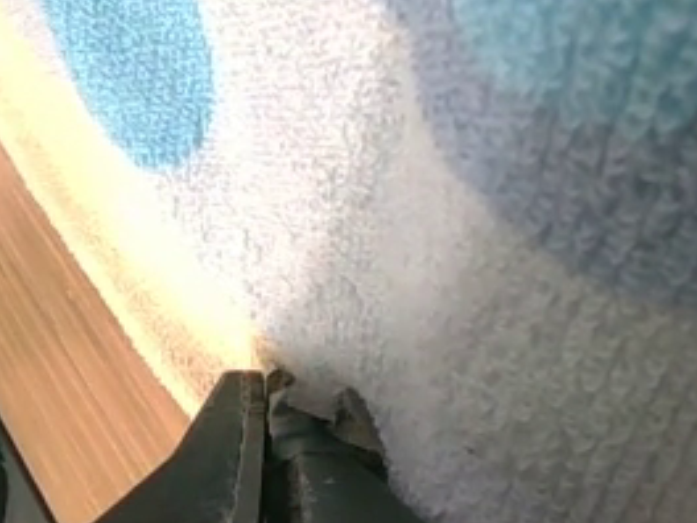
Checking: how far is pixel (381, 48) from my camera right now, in m? Roughly is fine. Answer in a sentence. -> It's 0.09 m away.
Now determine: pixel (48, 254) or pixel (386, 33), which is farther from the camera? Answer in a sentence. -> That would be pixel (48, 254).
Pixel (225, 194) and pixel (294, 136): which one is nearer to the camera? Tell me briefly. -> Going with pixel (294, 136).
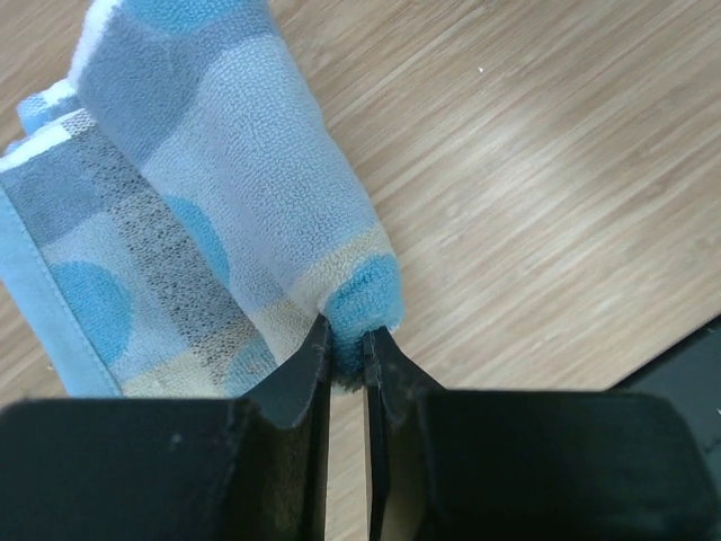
Checking: how far is pixel (651, 383) from my camera right now, in m? Roughly is fine. Answer in a sentence. -> It's 0.20 m away.
Pixel (361, 246) and pixel (316, 91): which one is nearer to the camera? Tell me briefly. -> Going with pixel (361, 246).
